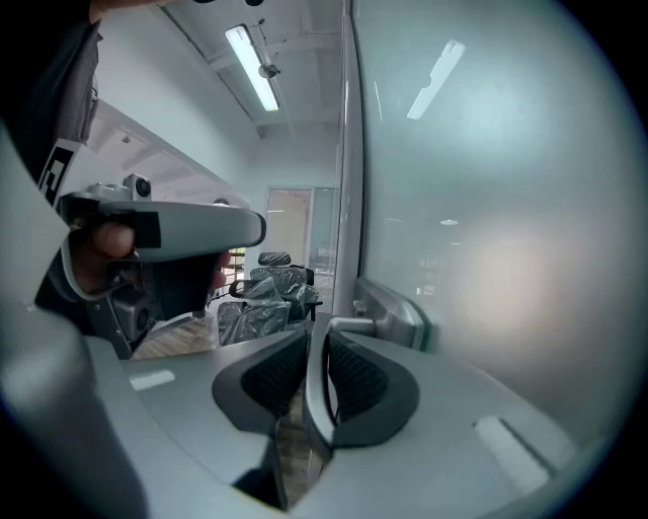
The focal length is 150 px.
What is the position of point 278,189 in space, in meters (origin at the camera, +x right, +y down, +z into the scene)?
(-0.992, -1.559, 3.329)

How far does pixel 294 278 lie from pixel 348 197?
1.435 meters

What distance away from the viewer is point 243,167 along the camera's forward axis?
2.991 meters

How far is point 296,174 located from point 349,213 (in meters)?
3.594

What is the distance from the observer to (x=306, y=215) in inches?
134.77

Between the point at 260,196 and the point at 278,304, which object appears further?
the point at 260,196

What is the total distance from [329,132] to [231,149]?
89.07 inches

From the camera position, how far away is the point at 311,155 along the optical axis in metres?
3.199

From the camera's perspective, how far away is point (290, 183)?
3.305 meters

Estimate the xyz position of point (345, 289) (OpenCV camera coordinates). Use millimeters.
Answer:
(39, 54, 242)

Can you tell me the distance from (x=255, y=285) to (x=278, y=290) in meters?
0.448

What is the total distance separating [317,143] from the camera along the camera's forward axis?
3145mm

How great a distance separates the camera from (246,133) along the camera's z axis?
260.2 cm

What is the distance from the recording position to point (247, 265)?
138.07 inches

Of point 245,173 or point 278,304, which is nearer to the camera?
point 278,304

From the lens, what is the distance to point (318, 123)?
2.910 m

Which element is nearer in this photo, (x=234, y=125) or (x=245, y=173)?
(x=234, y=125)

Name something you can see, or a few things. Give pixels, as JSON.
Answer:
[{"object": "frosted glass door", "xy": [495, 202]}]
